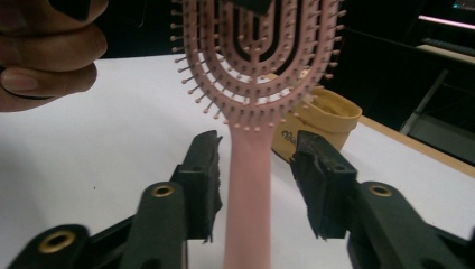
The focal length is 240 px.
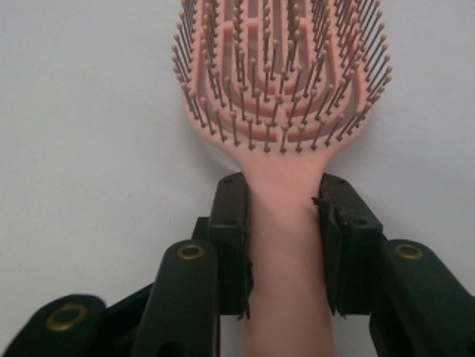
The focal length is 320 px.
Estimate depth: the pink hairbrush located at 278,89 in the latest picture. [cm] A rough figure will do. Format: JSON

{"result_cm": 9}

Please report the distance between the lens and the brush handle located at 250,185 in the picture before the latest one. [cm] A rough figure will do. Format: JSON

{"result_cm": 12}

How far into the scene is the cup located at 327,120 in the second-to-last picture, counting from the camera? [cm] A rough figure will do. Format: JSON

{"result_cm": 24}

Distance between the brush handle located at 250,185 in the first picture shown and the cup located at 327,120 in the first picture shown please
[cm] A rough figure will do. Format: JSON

{"result_cm": 15}

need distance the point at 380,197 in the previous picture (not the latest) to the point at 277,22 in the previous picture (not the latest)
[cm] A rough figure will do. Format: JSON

{"result_cm": 8}

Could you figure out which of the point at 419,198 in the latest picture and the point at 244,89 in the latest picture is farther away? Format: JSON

{"result": "point at 419,198 in the latest picture"}

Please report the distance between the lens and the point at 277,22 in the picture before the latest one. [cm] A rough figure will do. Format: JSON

{"result_cm": 11}

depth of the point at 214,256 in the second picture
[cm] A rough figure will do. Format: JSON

{"result_cm": 7}

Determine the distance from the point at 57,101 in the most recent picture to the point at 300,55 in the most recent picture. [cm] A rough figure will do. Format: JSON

{"result_cm": 10}

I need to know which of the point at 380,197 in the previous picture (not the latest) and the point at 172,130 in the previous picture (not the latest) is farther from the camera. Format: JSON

{"result": "point at 172,130 in the previous picture (not the latest)"}

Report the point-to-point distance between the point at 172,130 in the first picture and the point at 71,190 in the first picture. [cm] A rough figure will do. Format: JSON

{"result_cm": 12}

